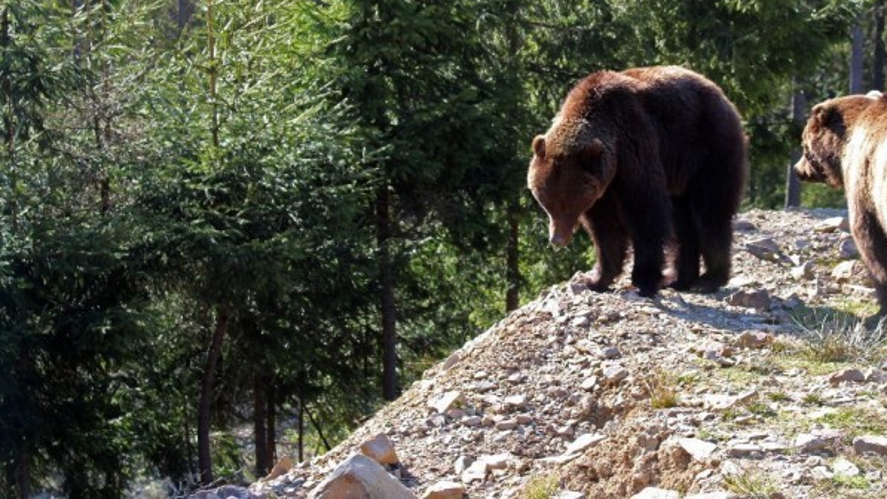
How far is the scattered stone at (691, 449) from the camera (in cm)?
1299.2
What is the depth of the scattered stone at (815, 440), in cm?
1275.8
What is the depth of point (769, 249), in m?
24.000
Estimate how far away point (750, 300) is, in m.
19.844
